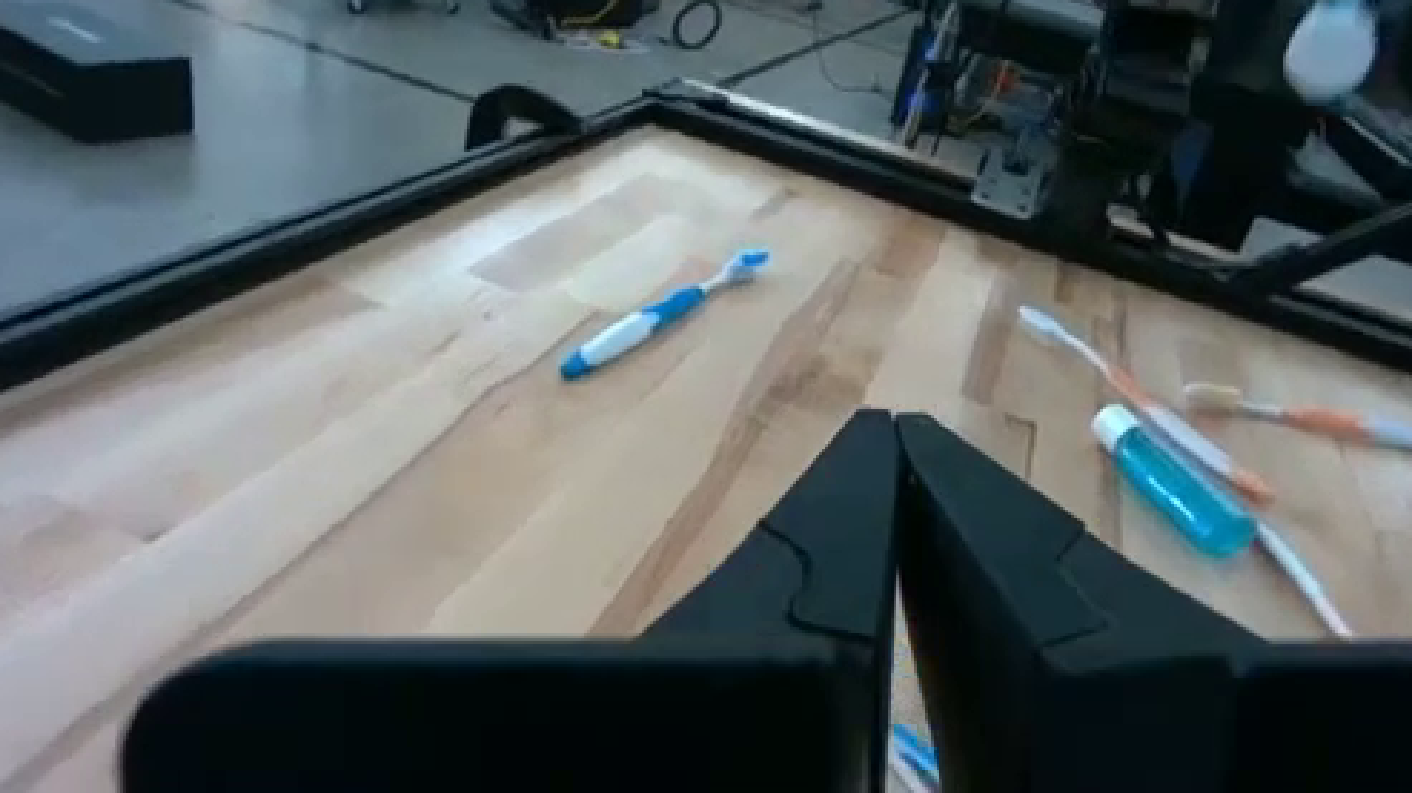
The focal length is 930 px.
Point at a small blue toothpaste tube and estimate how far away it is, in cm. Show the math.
Pixel: (1198, 508)
Endpoints: (1101, 410), (1239, 547)
Span in the image = √((1239 − 1101)² + (547 − 410)²) = 194 px
Physical span ≈ 7.3 cm
Distance from the camera = focal length × physical span ÷ span in the image = 930 × 7.3 ÷ 194 = 35.0 cm
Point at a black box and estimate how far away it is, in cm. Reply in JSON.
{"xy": [52, 58], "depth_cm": 185.1}
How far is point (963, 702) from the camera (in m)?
0.075
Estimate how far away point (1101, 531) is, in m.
0.331
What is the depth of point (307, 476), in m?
0.273
